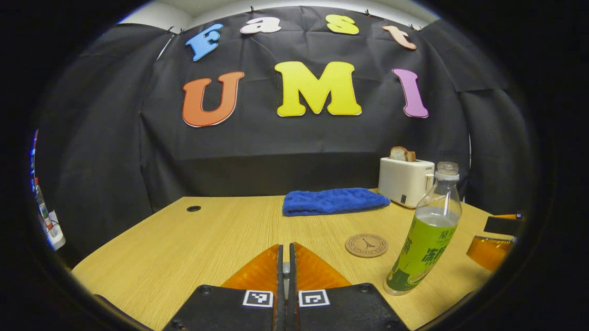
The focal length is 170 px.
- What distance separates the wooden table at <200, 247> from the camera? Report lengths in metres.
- around 0.266 meters
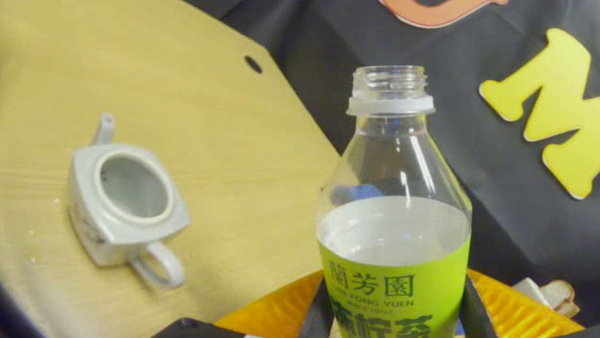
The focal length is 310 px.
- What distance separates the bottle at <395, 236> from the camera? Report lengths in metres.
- around 0.094 meters
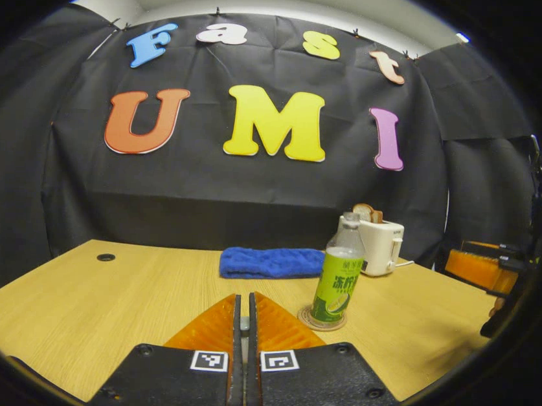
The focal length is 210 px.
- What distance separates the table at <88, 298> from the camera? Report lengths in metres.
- around 0.210 meters
